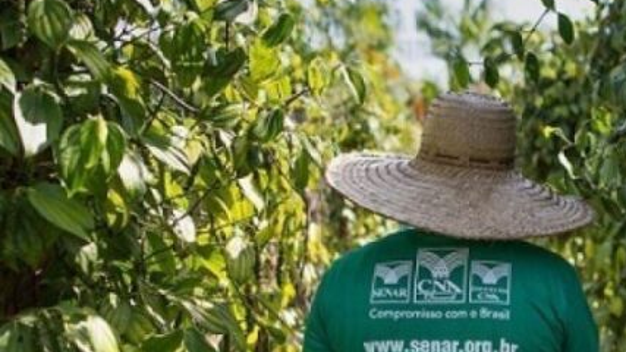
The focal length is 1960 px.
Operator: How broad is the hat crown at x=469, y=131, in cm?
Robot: about 16.0cm
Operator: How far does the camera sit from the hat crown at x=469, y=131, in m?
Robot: about 3.494m
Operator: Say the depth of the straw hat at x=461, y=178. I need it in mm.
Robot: about 3486mm
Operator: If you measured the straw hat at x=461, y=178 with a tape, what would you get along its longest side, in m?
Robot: about 0.469m
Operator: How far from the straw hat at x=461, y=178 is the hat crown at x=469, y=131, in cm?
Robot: about 8.5cm
